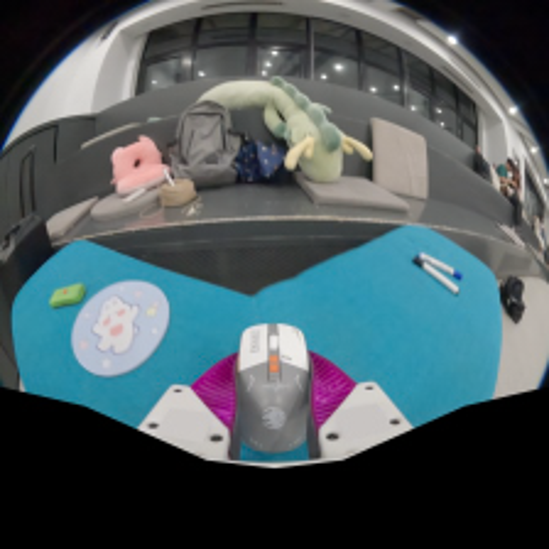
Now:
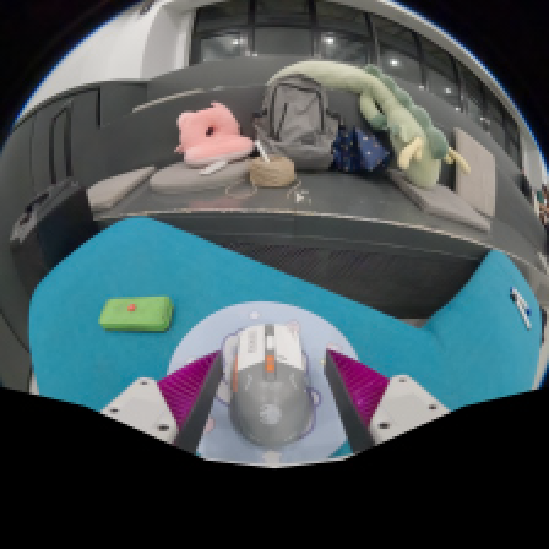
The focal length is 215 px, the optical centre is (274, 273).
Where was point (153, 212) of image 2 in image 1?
[89, 235]
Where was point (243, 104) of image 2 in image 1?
[166, 134]
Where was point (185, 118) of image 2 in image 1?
[117, 154]
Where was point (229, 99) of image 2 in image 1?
[152, 131]
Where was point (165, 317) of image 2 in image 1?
[79, 294]
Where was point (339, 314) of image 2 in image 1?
[173, 286]
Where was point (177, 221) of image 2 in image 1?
[102, 241]
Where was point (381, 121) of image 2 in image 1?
[280, 129]
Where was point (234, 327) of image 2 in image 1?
[110, 296]
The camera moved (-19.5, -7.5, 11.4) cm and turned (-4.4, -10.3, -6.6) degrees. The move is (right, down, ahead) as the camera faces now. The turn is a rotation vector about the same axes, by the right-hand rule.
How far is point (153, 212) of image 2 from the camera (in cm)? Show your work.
In image 1: (89, 235)
Lens distortion: too large to triangulate
Depth by eye ≈ 49.9 cm
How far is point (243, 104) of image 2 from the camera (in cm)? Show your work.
In image 1: (166, 134)
Lens distortion: too large to triangulate
Depth by eye ≈ 72.9 cm
